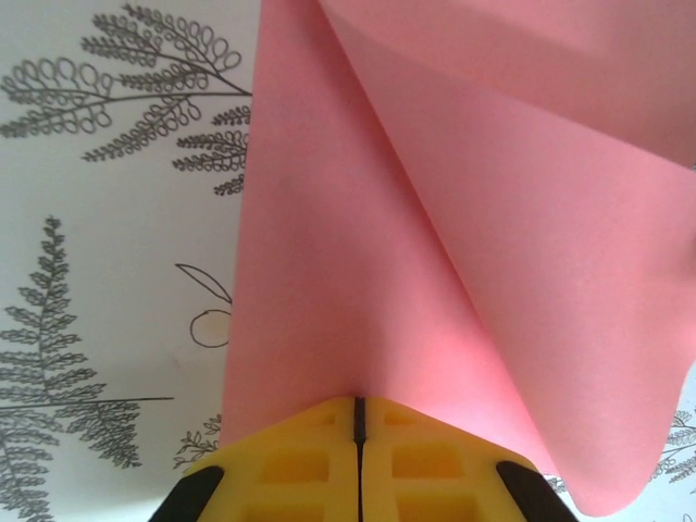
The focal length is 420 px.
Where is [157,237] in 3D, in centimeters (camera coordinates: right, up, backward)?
(-3.2, 0.4, -6.9)

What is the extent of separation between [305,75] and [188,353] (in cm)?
5.3

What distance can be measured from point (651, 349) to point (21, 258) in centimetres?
12.2

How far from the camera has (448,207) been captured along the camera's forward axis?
0.075 meters

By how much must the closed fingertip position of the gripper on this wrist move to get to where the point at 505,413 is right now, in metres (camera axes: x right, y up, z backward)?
(0.033, -0.001, -0.003)

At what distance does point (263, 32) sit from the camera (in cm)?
6.4

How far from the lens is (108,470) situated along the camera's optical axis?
80mm

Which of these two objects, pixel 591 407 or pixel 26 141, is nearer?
pixel 26 141

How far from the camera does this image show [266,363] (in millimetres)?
83

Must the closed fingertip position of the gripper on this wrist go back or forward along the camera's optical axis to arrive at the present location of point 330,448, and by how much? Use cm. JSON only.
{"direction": "back", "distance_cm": 2.5}

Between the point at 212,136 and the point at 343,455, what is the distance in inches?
2.12

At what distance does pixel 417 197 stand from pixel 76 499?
0.086 metres

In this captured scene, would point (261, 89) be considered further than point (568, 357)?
No

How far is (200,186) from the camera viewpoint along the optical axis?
69 millimetres

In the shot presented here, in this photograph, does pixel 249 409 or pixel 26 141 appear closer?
pixel 26 141

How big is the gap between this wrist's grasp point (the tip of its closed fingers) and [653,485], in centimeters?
12.6

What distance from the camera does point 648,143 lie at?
7.6 cm

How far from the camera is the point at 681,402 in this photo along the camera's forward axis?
5.34 inches

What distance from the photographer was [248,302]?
0.078m

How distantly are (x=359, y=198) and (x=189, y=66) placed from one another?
3.3 centimetres

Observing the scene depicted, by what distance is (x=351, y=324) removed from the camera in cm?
8.2

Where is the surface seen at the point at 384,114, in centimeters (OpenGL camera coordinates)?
(0.5, 2.4, -6.9)

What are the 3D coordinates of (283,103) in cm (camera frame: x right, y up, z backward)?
(-1.1, 2.5, -6.8)

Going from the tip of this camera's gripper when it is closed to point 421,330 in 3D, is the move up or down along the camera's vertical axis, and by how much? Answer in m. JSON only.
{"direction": "up", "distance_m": 0.021}
